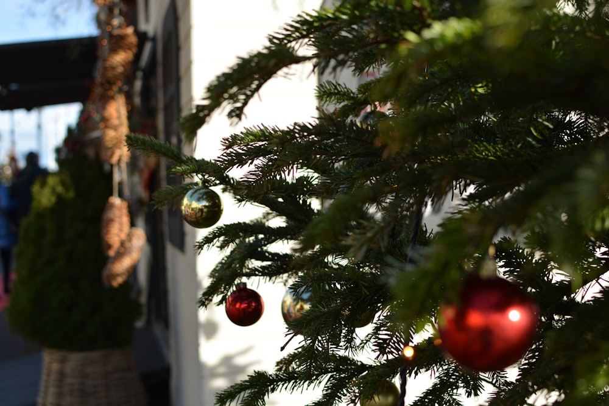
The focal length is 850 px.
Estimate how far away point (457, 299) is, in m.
0.886
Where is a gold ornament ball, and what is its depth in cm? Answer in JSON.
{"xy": [201, 207], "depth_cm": 111.4}
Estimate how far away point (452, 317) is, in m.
0.892
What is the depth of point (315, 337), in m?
1.056
